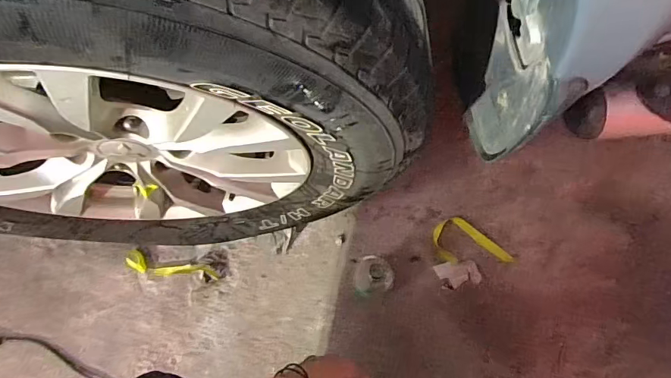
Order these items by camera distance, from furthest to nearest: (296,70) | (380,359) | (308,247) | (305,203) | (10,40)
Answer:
1. (308,247)
2. (380,359)
3. (305,203)
4. (296,70)
5. (10,40)

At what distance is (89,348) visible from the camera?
0.828 metres

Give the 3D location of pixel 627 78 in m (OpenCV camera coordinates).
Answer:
(0.352, -0.133, 0.517)

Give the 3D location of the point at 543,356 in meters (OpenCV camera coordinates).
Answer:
(0.392, 0.316, 0.810)

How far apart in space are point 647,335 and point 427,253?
0.448 meters

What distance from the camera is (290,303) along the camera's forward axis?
32.94 inches

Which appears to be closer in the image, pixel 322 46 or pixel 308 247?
pixel 322 46

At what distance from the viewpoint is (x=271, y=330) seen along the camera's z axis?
0.821m

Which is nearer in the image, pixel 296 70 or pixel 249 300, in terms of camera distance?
pixel 296 70

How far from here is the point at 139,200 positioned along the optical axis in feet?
2.384

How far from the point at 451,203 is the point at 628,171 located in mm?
395

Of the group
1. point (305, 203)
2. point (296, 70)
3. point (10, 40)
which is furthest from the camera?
point (305, 203)

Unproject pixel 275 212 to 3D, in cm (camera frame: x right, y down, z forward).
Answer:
(-10.1, 3.9, 72.2)

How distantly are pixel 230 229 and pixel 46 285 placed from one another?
0.422m

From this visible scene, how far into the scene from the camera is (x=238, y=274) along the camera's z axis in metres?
0.859

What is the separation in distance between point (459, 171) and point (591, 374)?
45.0cm

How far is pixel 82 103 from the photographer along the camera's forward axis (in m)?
0.371

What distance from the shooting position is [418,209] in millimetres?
885

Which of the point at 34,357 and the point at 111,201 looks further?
the point at 34,357

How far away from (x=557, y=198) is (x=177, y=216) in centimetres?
76.2

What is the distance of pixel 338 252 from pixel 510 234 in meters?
0.353

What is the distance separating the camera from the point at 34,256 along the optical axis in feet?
2.868

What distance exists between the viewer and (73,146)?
0.533 meters
